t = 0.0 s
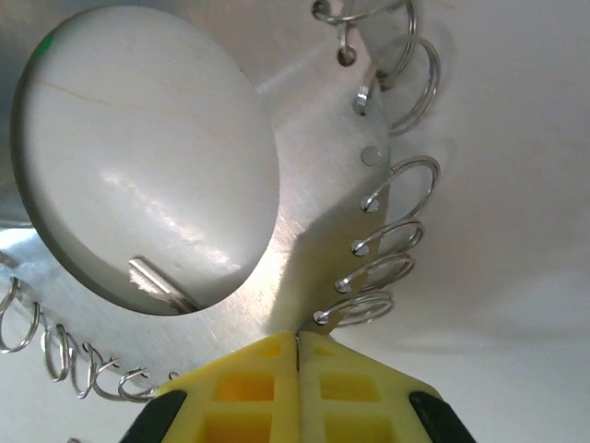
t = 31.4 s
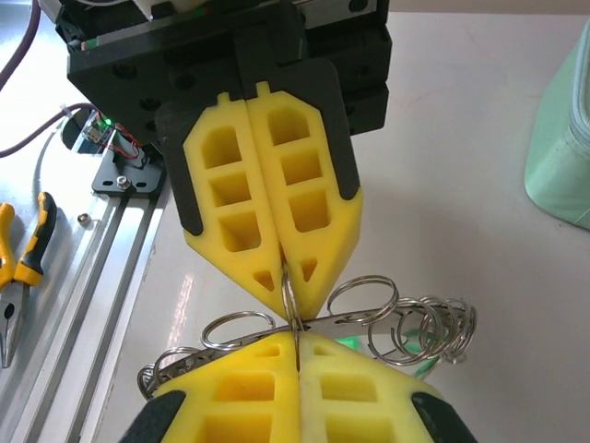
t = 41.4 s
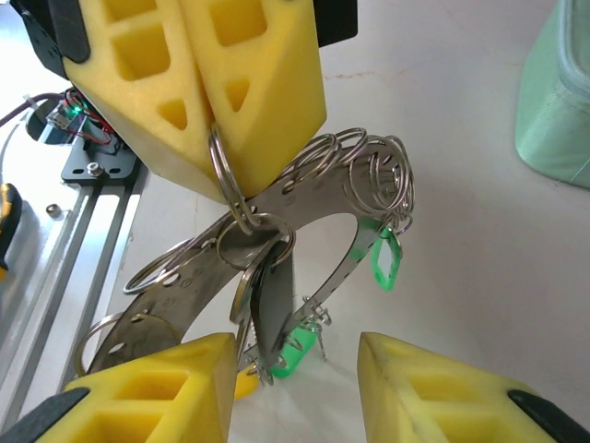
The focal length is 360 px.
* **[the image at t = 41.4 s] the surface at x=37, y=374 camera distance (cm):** 24.7
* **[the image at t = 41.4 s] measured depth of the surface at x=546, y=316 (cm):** 25.9
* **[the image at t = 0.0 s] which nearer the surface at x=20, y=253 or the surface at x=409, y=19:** surface at x=409, y=19
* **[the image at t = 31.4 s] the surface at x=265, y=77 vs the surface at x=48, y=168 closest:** surface at x=265, y=77
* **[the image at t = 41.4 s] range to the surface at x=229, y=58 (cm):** 6.7
